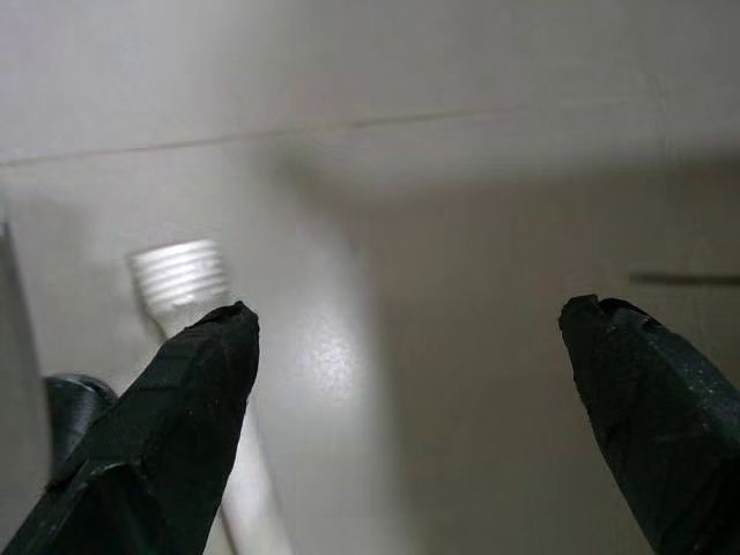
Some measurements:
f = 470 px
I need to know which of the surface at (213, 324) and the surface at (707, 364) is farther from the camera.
the surface at (213, 324)
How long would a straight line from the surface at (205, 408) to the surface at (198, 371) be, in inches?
approx. 0.2 in
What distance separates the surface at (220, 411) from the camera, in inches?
approx. 3.1 in
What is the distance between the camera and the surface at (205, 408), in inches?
approx. 2.9 in
